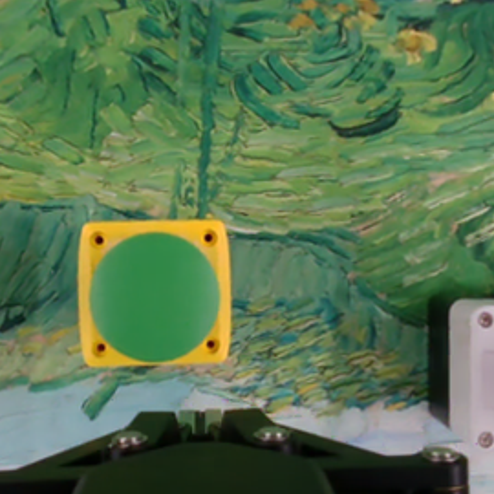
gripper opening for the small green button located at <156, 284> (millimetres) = 59
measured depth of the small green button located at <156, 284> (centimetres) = 38.3
